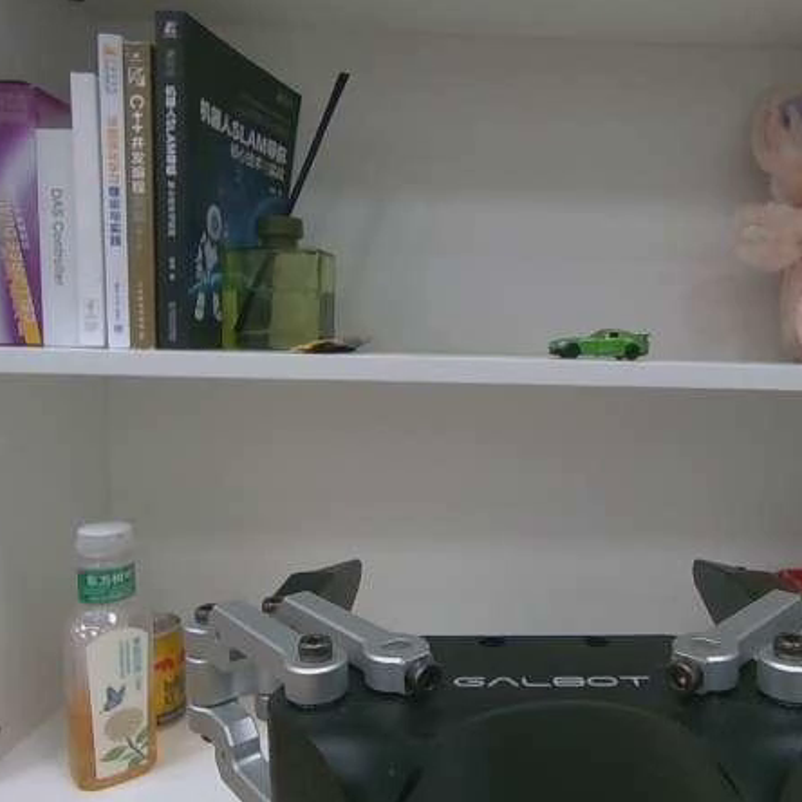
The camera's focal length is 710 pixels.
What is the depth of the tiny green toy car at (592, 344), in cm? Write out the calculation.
Actual size ≈ 8.1 cm
Endpoints: (550, 344), (649, 344)
Apparent size = 649 - 550 = 99 px
Depth = focal length · actual size / apparent size = 710 · 8.1 / 99 = 58.1 cm
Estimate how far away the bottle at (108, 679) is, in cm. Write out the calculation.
Actual size ≈ 20.6 cm
Endpoints: (101, 522), (114, 782)
Apparent size = √((114 - 101)² + (782 - 522)²) = 260 px
Depth = focal length · actual size / apparent size = 710 · 20.6 / 260 = 56.3 cm
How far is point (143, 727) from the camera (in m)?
0.57
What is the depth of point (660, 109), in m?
0.73
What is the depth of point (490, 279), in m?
0.75
